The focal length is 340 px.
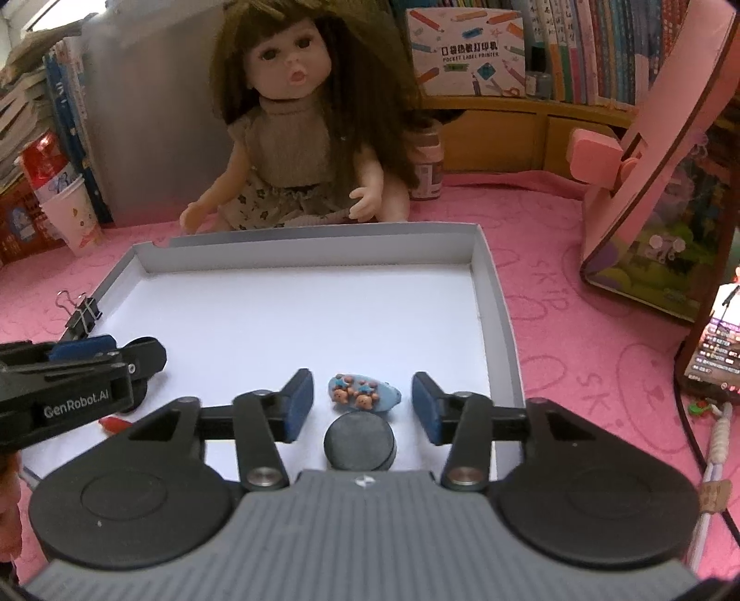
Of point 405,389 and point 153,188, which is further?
point 153,188

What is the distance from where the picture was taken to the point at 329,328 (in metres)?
0.21

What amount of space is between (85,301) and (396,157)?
28.6 centimetres

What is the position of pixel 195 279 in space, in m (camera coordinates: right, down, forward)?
(-0.145, -0.013, 0.267)

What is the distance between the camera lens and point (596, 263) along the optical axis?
0.20 metres

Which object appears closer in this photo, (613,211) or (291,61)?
(613,211)

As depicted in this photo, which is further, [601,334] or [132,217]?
[132,217]

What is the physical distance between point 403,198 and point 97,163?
0.42 meters

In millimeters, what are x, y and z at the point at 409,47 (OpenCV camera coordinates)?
(42, -242, 272)

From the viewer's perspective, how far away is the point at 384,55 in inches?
9.01

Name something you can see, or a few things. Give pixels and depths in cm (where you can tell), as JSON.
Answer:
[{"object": "pink wooden house", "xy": [657, 185]}, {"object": "black binder clip", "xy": [83, 312], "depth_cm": 20.7}, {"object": "shallow white tray", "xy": [502, 319], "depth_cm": 16.7}, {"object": "doll", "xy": [296, 139], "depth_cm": 26.3}, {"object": "black disc", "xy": [360, 442], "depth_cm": 15.0}, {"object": "phone", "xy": [715, 347]}]

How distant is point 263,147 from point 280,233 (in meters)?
0.09

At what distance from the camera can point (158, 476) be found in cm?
5.0

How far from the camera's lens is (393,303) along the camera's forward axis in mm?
224

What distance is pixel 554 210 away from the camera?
29.4cm

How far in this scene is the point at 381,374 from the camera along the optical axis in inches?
7.38

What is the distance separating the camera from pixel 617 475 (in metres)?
0.05

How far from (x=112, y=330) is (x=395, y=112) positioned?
0.982 feet
